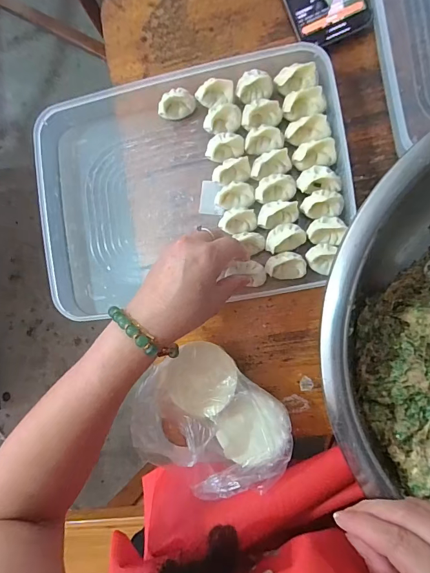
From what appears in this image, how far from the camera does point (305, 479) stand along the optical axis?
0.358 meters

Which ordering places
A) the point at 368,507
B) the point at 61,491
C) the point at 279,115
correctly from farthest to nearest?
the point at 279,115
the point at 61,491
the point at 368,507

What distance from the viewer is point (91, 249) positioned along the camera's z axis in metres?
0.453

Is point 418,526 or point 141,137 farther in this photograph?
point 141,137

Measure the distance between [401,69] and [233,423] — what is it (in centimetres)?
41.9

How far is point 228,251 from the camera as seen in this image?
1.071 feet

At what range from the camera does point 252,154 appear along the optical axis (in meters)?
0.418

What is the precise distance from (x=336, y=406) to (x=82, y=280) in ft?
1.078

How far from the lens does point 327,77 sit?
390mm

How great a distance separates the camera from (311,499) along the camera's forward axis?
0.356 m

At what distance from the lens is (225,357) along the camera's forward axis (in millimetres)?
361

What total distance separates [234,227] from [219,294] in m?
0.103

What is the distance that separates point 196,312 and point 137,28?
1.260ft

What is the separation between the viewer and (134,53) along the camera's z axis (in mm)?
468

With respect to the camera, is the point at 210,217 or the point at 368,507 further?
the point at 210,217

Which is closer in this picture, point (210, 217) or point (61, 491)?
point (61, 491)

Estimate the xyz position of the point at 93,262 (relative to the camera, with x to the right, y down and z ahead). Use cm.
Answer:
(-14.9, -2.8, 45.1)

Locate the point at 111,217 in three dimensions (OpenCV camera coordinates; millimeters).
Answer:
(-126, -83, 454)

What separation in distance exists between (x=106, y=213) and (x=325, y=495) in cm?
40.2

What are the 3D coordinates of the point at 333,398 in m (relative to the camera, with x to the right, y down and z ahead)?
(0.089, 0.084, 0.267)

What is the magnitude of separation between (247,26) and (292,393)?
0.427 meters

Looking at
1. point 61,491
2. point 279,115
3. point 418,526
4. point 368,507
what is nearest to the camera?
point 418,526

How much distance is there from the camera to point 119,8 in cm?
47.8
